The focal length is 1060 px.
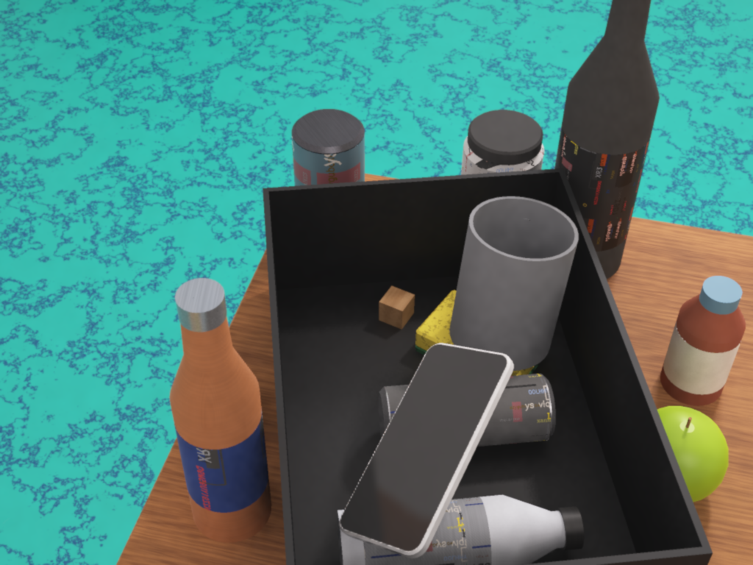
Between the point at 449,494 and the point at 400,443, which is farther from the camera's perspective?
the point at 400,443

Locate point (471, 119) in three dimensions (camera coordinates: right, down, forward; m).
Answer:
(0.236, -0.403, 2.619)

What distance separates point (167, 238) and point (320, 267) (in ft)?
4.587

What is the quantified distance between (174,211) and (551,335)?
63.84 inches

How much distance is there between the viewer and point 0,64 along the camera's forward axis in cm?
277.3

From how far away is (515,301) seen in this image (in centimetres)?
81.5

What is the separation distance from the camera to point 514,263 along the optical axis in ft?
2.605

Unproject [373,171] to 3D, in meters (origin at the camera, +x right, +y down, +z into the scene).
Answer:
(-0.006, -0.260, 2.470)

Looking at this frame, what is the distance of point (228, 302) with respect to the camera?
2159 mm

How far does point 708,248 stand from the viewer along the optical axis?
40.28 inches

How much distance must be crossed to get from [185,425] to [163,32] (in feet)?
7.798

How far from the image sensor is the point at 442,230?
0.945 m

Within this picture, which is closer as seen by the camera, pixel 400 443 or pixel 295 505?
pixel 400 443

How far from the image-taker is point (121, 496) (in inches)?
71.76

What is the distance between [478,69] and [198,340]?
7.344 ft

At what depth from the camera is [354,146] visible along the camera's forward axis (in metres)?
0.939

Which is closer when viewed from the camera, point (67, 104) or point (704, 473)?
point (704, 473)
